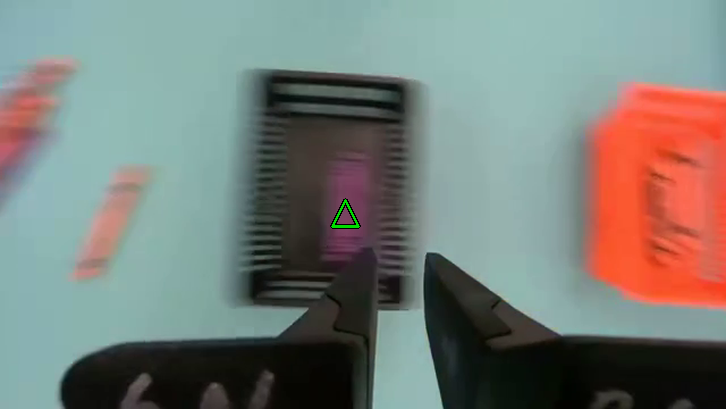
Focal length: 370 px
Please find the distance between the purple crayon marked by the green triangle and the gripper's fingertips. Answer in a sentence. The gap is 0.17 m.
